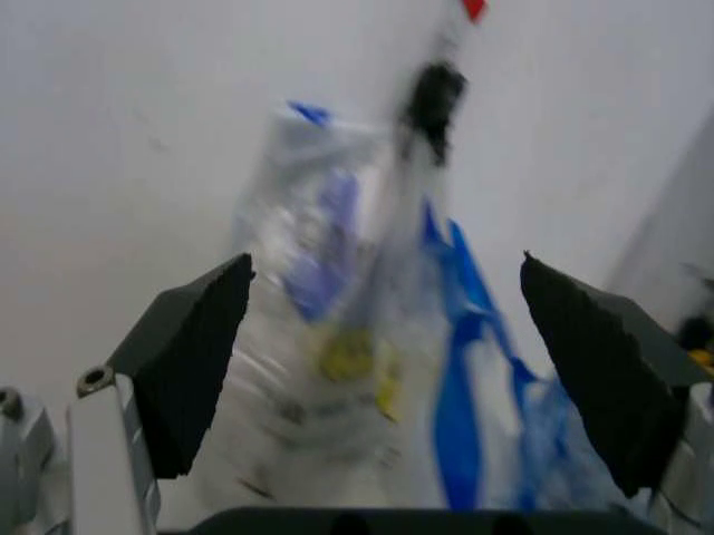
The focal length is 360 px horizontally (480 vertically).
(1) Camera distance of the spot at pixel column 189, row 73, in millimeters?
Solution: Approx. 314 mm
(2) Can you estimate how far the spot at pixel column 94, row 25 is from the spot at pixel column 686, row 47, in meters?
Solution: Approx. 0.737 m
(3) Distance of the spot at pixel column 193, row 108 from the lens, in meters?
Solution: Approx. 0.326 m
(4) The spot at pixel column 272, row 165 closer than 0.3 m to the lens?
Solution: No
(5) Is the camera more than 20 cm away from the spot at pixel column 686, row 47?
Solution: Yes
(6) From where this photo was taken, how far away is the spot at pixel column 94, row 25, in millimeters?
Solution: Approx. 278 mm
